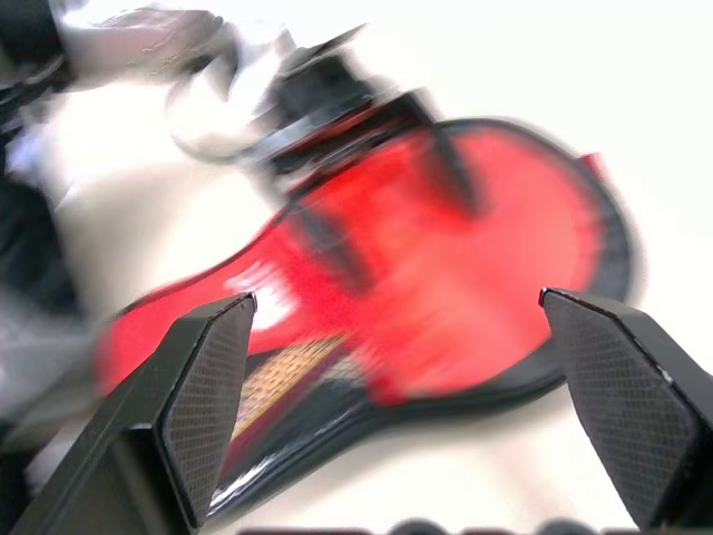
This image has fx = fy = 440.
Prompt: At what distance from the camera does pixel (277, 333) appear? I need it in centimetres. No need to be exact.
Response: 21 cm

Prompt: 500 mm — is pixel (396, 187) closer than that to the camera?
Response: Yes

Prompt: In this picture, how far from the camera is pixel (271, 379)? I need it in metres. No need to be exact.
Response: 0.20 m

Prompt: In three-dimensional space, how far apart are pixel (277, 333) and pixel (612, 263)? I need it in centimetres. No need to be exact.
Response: 17 cm

